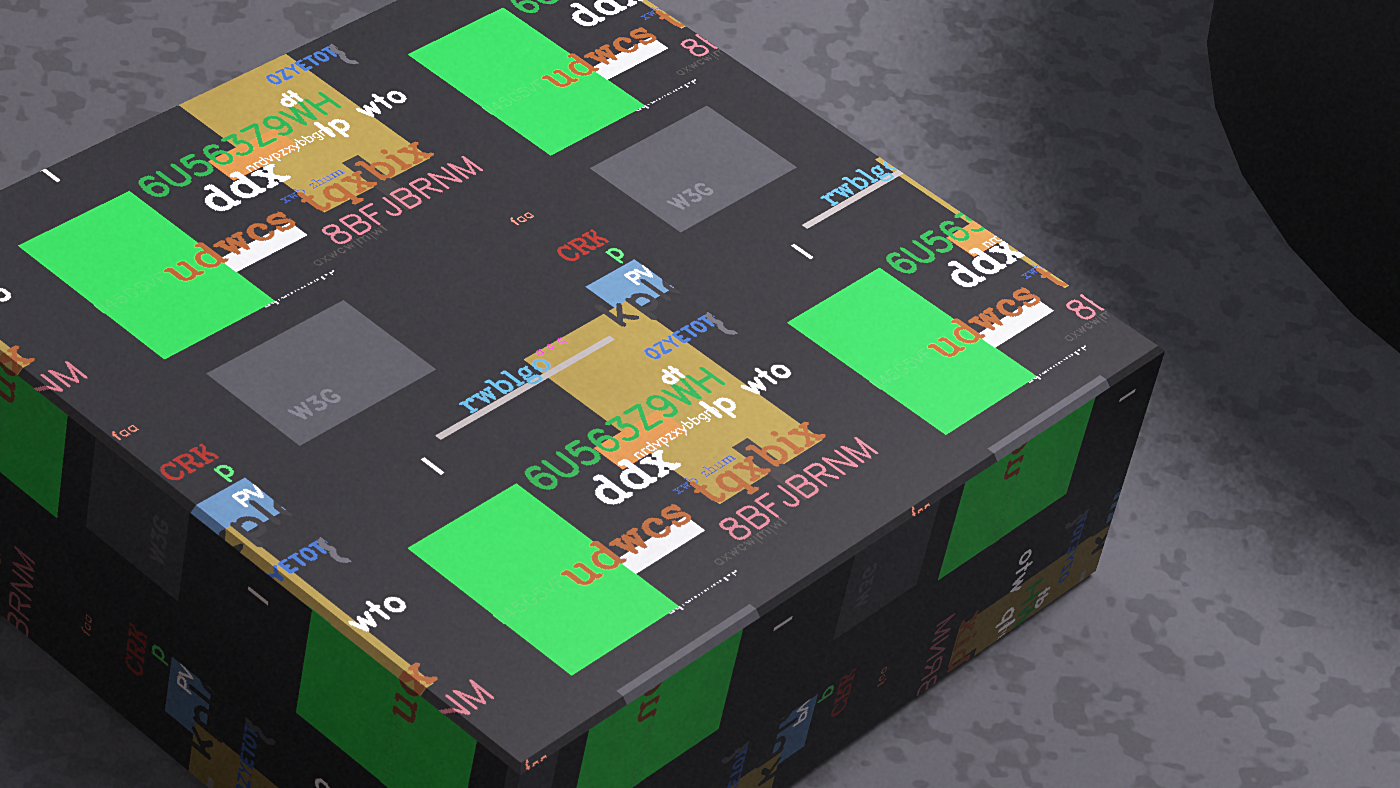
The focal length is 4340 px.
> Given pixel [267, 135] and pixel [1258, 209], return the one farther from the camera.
pixel [1258, 209]
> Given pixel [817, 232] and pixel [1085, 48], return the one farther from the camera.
pixel [1085, 48]
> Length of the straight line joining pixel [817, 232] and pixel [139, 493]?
10.3cm
